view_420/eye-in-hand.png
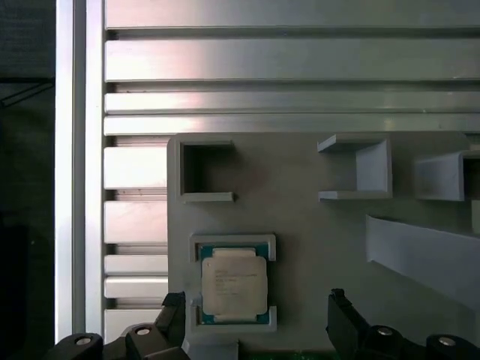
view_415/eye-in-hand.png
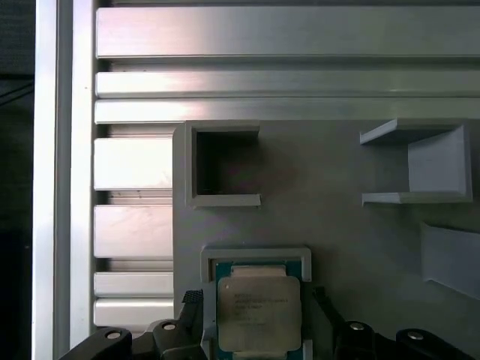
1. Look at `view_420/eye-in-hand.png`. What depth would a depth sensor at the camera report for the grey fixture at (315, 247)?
About 211 mm
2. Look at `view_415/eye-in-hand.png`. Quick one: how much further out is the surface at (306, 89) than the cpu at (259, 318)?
About 27 mm
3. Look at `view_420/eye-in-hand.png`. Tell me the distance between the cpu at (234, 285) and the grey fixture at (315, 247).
About 63 mm
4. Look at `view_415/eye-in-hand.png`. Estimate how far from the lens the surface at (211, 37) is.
About 179 mm
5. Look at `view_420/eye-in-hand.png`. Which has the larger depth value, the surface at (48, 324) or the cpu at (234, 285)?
The surface at (48, 324)
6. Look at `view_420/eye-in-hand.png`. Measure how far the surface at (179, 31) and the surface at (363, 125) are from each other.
About 155 mm
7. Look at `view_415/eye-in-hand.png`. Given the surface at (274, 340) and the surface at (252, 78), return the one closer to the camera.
The surface at (274, 340)
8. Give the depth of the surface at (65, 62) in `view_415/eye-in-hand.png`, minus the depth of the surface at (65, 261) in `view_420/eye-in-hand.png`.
-37 mm
